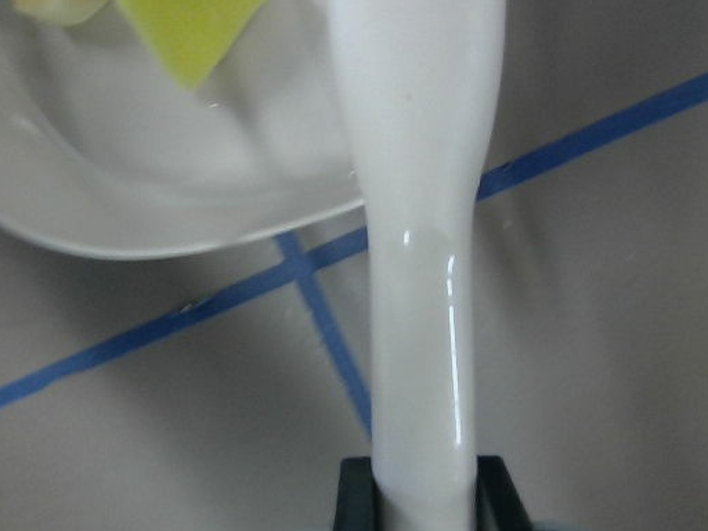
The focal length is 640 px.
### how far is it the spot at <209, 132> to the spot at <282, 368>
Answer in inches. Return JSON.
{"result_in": 4.4}

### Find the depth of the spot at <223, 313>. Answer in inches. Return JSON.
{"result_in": 11.7}

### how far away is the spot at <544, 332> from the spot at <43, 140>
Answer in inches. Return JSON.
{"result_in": 9.2}

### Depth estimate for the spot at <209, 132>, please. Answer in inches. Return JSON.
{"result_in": 10.6}

